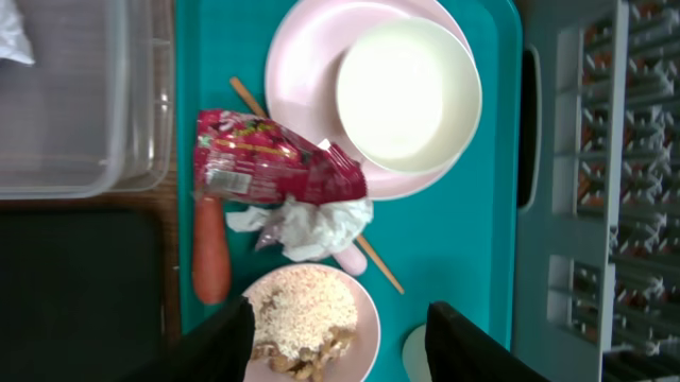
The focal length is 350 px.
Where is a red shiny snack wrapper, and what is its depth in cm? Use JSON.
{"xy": [258, 165], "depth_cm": 27.0}
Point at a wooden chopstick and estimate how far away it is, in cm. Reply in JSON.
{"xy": [235, 81], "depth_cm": 28.0}
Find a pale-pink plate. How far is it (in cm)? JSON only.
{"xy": [324, 24], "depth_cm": 28.4}
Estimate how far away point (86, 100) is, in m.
0.263
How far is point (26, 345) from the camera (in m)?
0.265
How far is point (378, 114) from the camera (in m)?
0.295
